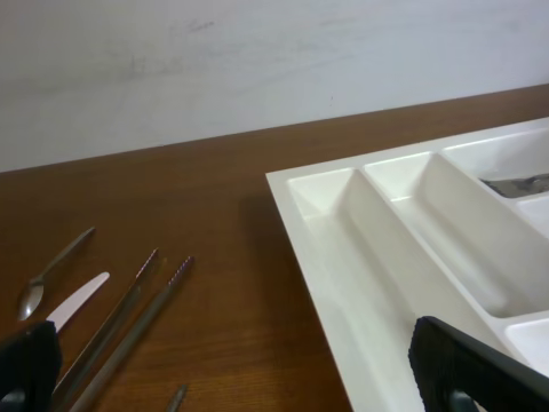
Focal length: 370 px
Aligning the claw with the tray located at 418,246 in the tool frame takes 0.138 m right and 0.080 m down.
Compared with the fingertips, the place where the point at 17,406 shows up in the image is lower.
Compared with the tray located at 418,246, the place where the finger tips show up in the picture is lower.
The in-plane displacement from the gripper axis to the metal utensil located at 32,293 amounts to 0.200 m left and 0.161 m down.
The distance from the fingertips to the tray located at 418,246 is 0.234 m.
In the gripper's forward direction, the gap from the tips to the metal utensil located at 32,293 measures 0.214 m.
